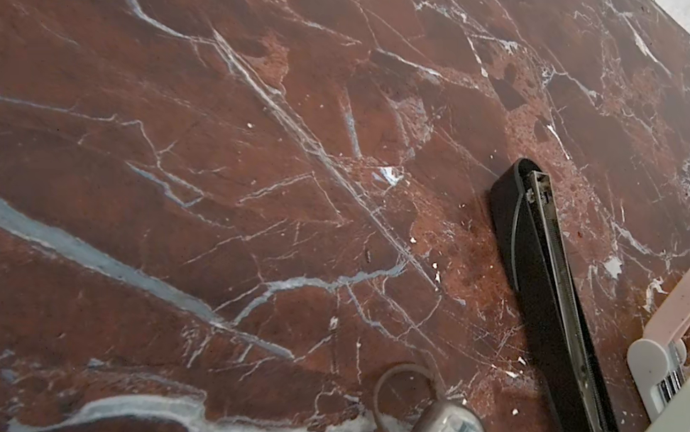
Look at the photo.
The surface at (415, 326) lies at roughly 8 in from the camera.
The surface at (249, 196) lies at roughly 8 in from the camera.
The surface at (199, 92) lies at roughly 8 in from the camera.
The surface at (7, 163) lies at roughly 7 in from the camera.
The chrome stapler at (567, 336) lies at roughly 8 in from the camera.
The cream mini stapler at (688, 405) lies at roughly 7 in from the camera.
